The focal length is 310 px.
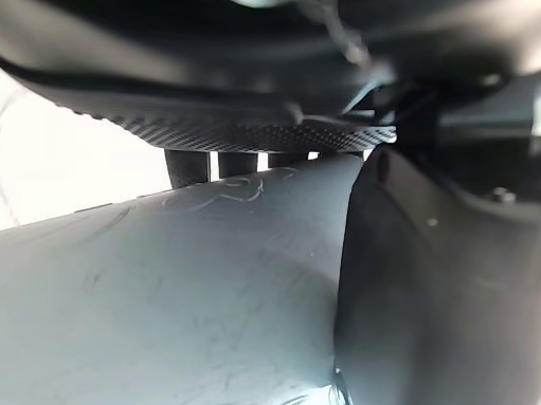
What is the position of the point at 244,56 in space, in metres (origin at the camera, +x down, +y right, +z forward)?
(-0.023, -0.004, 0.052)

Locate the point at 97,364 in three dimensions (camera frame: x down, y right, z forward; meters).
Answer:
(0.035, -0.037, 0.064)

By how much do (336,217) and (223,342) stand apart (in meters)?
0.04

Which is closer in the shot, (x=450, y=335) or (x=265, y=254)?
(x=450, y=335)

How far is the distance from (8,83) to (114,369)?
68.7 cm

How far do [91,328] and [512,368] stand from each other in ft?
0.26

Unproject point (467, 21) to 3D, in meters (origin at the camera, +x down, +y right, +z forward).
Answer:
(-0.025, 0.028, 0.047)

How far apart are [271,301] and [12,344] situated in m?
0.06

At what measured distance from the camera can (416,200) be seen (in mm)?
55

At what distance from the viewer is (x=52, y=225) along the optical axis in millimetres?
76

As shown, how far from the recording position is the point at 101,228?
7.5 cm

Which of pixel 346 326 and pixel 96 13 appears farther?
pixel 346 326

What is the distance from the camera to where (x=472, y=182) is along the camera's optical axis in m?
0.05

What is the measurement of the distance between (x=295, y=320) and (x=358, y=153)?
0.172 ft

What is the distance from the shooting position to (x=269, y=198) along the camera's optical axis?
0.287 feet

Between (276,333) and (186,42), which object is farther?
(276,333)

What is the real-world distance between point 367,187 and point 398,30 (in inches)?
1.10

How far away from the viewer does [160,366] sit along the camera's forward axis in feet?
0.22

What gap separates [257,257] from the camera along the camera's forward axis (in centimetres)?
8.0

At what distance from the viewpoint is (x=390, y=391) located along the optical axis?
0.06m

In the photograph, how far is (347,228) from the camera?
7.3 centimetres
